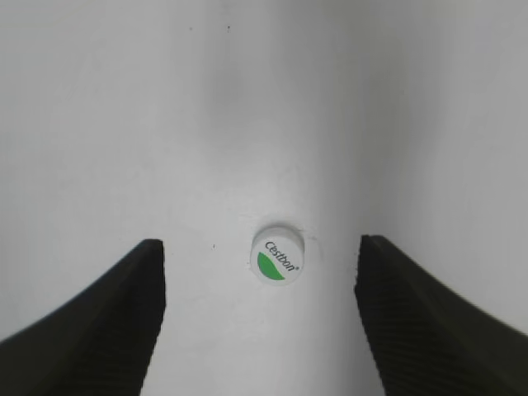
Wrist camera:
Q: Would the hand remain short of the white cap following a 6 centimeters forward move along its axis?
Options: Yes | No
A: Yes
